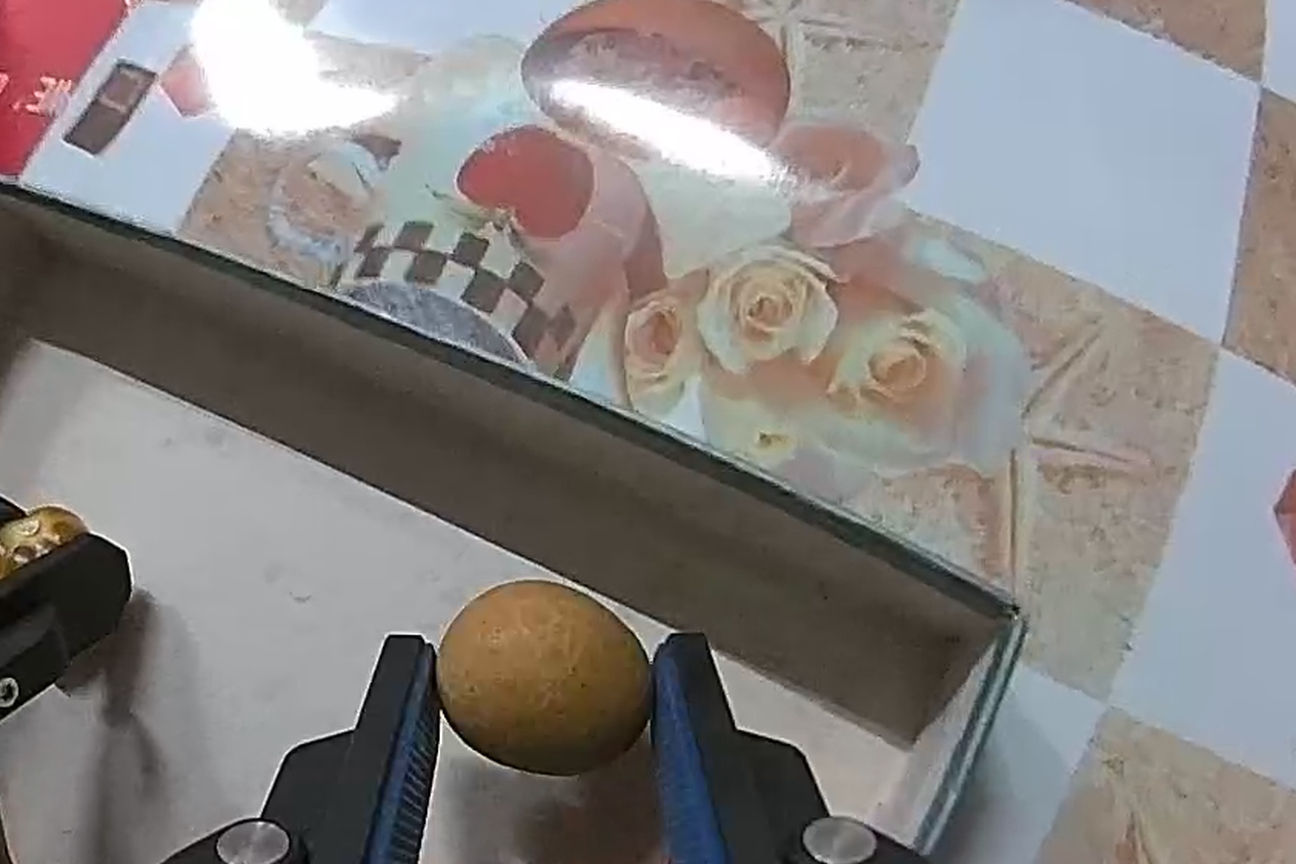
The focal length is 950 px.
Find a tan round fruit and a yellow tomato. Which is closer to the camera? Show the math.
Tan round fruit: pixel (544, 680), depth: about 11.0 cm
Yellow tomato: pixel (29, 544), depth: about 15.0 cm
Comparison: 11.0 < 15.0
Closer: tan round fruit
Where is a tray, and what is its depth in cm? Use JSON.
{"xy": [503, 457], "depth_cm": 15.3}
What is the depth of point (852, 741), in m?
0.13
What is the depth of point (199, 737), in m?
0.15
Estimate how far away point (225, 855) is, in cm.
7.5
